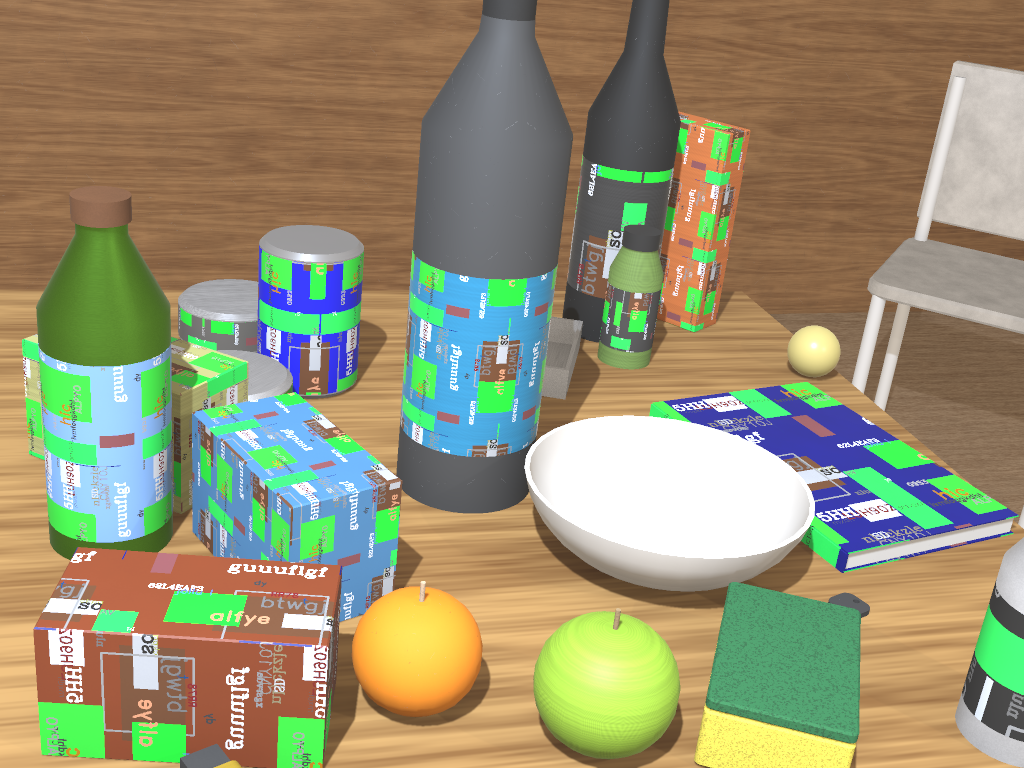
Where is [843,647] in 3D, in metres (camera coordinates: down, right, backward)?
(0.130, 0.164, -0.618)

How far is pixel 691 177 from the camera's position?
1.067m

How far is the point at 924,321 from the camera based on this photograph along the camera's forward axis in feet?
12.089

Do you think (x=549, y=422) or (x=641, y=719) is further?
(x=549, y=422)

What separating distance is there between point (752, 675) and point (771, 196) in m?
2.989

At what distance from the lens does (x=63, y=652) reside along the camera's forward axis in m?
0.527

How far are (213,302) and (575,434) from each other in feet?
1.084

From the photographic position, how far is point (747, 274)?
3.527 metres

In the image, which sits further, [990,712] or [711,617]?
[711,617]

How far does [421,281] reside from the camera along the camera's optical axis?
0.736 metres

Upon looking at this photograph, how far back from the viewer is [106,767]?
547 millimetres

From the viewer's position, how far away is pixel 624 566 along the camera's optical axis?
678 mm

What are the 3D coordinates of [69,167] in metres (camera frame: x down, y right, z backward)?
(-0.496, -1.015, -2.866)

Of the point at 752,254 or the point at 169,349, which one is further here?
the point at 752,254

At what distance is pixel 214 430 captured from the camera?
26.63 inches

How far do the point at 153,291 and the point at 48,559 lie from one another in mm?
164

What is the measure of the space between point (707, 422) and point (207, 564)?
1.426ft
